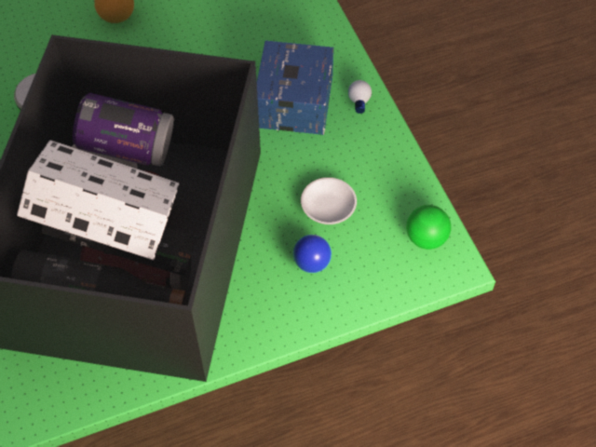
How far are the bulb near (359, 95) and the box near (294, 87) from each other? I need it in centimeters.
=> 12
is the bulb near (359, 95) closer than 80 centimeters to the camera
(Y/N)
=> N.
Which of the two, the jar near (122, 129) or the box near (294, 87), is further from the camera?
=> box
